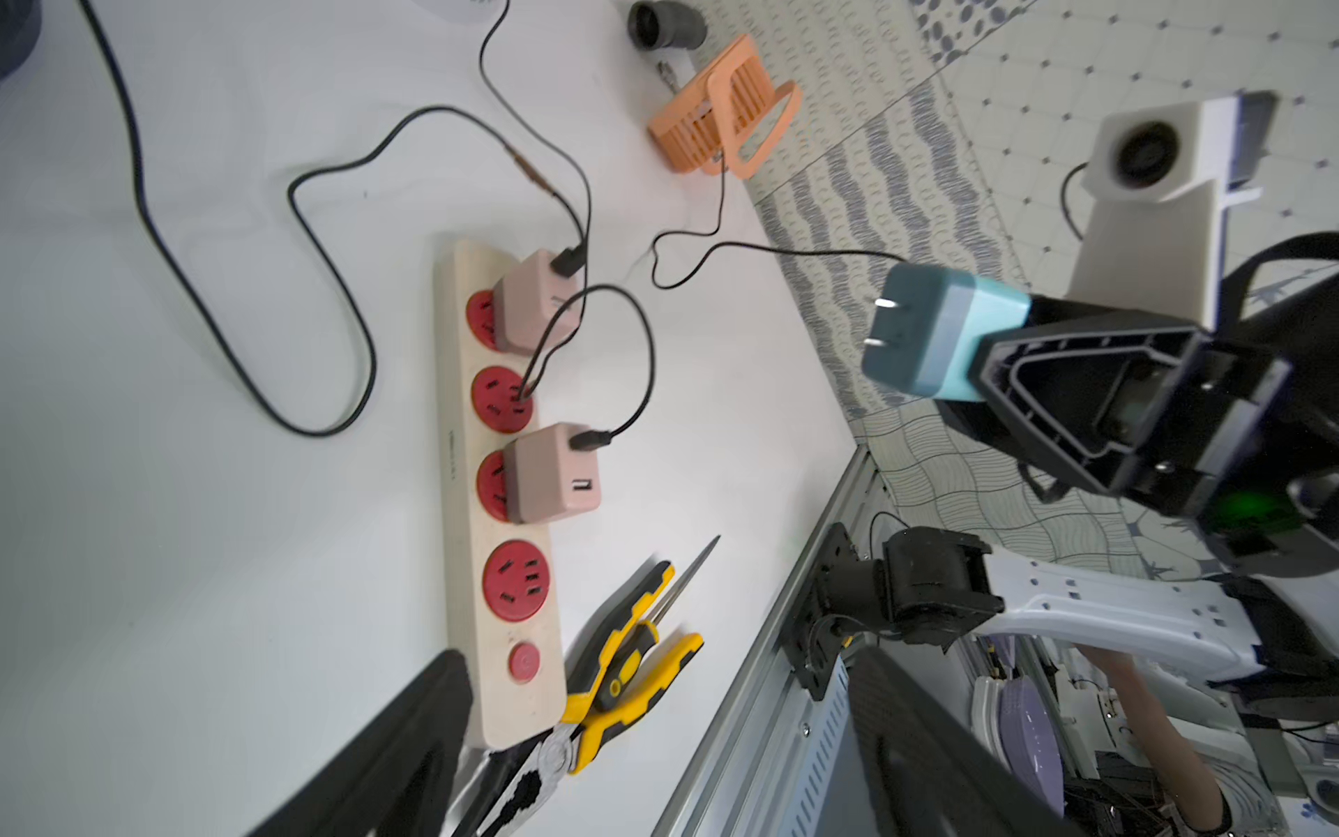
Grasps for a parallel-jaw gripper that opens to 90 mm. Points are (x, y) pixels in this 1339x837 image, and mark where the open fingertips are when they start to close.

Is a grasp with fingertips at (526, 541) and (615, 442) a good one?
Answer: Yes

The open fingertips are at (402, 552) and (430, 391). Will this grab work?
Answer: No

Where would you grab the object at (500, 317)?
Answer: [[561, 382], [568, 571]]

